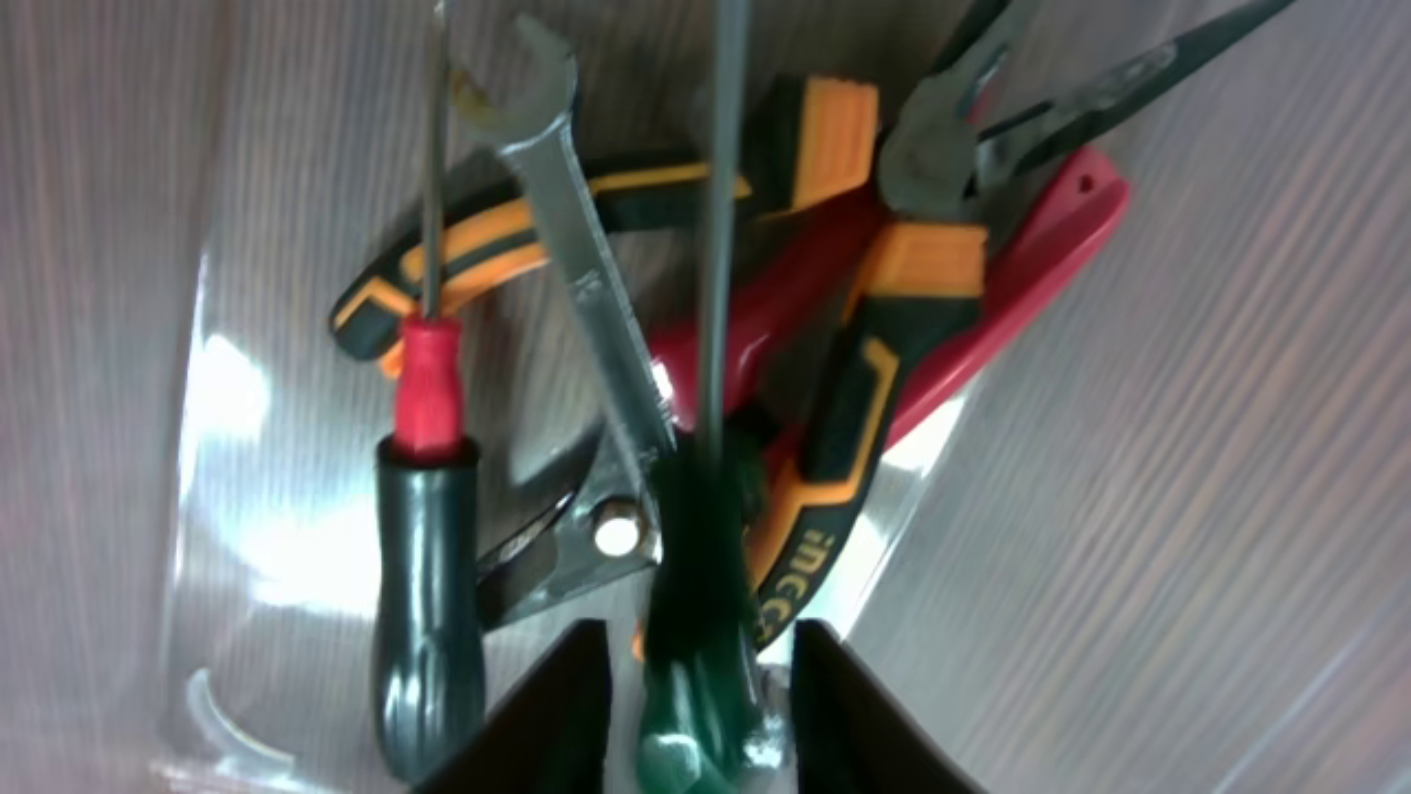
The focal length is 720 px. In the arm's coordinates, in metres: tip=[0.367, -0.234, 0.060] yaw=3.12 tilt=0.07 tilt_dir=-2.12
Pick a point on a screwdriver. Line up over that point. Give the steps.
Screwdriver: pixel (428, 653)
Going straight down, the gripper lands at: (697, 573)
Offset right in the image ≈ -0.047 m
Offset up in the image ≈ -0.022 m
Image right, in the arm's axes = (cos(yaw), sin(yaw)) = (cos(3.12), sin(3.12)) = (-1.000, 0.022)
Image up, in the arm's axes = (-sin(yaw), cos(yaw)) = (-0.022, -1.000)
Move = offset right * image right + offset up * image up = -0.047 * (-1.000, 0.022) + (-0.022) * (-0.022, -1.000) = (0.047, 0.021) m
Target = tip + move = (0.367, -0.234) + (0.047, 0.021) = (0.414, -0.213) m
Length of the move = sqrt(0.047^2 + 0.021^2) = 0.051 m
Lined up to begin with (within 0.02 m)? 0.051 >= 0.02, so no
